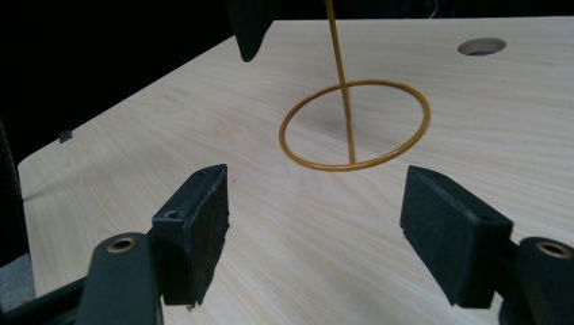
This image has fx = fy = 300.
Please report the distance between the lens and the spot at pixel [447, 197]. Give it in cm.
approx. 7.8 centimetres
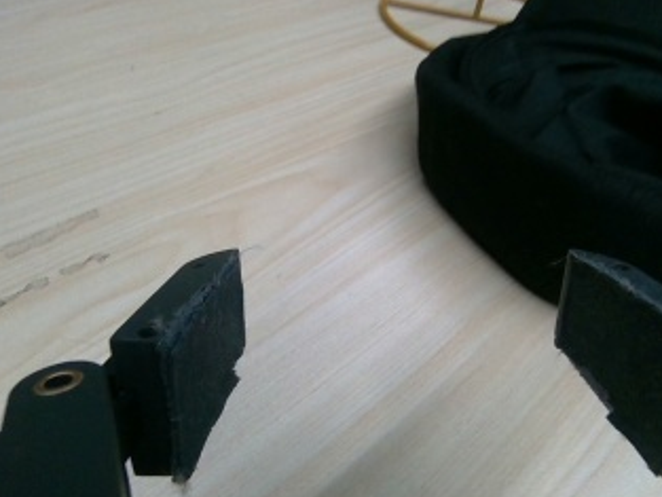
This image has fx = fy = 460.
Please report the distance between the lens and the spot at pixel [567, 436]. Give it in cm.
approx. 16.0 centimetres
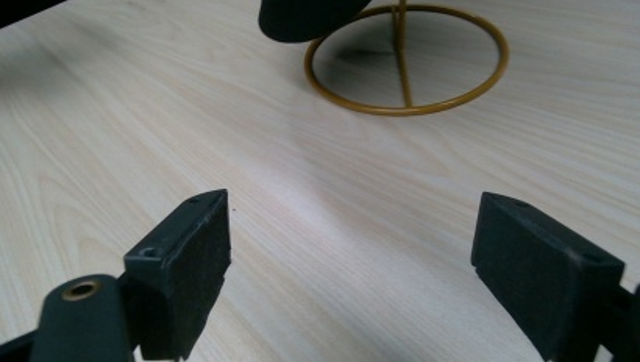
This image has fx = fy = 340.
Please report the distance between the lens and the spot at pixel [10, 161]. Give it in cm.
approx. 26.6 centimetres
